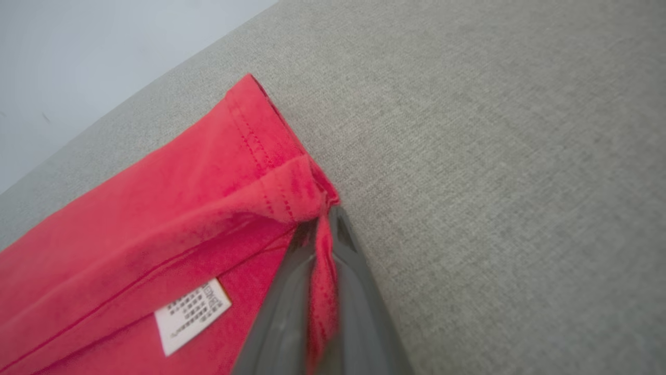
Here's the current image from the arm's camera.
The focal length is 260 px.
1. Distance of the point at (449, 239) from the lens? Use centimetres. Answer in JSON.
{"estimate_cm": 7.6}
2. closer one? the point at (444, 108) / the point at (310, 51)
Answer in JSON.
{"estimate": "point at (444, 108)"}
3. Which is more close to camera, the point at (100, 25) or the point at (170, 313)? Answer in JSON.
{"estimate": "point at (170, 313)"}
